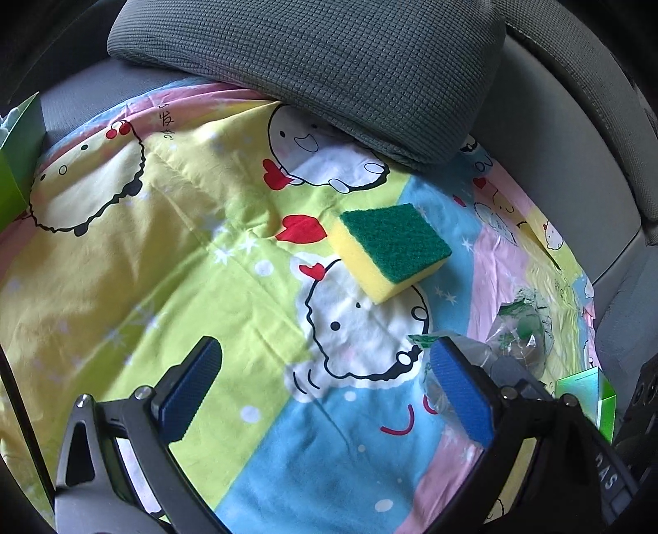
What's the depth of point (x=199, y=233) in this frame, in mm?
Its depth is about 171 mm.
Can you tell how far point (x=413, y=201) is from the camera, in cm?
25.4 cm or so.
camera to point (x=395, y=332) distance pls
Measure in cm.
I'd say 17.6 cm.
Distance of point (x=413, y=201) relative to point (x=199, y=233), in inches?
Straight line: 8.3 in.
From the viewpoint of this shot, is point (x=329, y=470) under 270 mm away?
yes
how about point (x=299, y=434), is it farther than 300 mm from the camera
no
